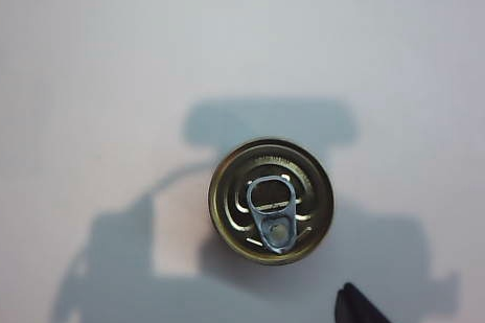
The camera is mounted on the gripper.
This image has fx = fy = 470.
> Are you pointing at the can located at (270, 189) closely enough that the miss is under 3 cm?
No.
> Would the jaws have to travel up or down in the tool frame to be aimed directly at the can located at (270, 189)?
Down.
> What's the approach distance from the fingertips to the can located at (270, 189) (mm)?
97 mm.
